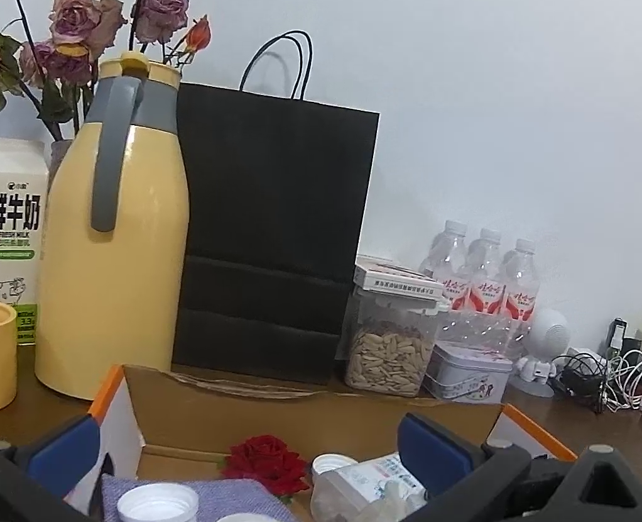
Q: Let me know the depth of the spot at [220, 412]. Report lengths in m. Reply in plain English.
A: From the viewpoint of this photo, the spot at [220, 412] is 0.325 metres away.
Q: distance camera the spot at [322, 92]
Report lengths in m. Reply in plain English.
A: The distance from the camera to the spot at [322, 92] comes out to 0.626 metres.
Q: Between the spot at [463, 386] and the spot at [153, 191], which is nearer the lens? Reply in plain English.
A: Depth-wise, of the spot at [153, 191] and the spot at [463, 386], the nearer is the spot at [153, 191].
